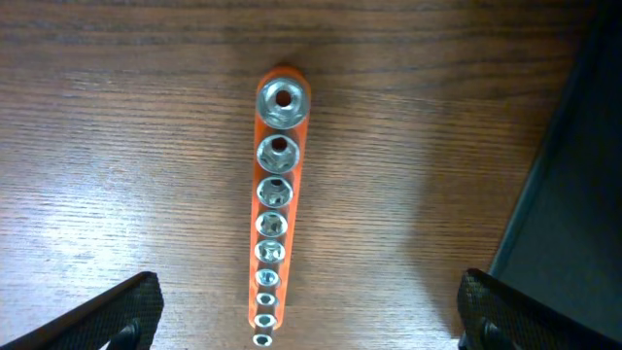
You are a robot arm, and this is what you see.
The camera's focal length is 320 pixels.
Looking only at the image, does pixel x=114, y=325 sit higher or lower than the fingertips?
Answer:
Pixel x=114, y=325 is lower in the image.
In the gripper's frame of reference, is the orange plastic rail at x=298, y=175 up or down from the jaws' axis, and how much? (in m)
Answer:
It's 0.022 metres up.
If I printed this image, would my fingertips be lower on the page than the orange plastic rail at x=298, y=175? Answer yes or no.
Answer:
Yes.
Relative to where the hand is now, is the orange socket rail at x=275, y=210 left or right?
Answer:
Left for the orange socket rail at x=275, y=210.
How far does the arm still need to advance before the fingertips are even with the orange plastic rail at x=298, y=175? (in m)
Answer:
Approximately 0.032 metres.
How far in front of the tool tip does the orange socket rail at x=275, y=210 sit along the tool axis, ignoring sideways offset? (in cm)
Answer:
Estimated 2.5 centimetres.
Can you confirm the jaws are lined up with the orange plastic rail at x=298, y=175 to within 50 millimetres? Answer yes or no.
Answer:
yes
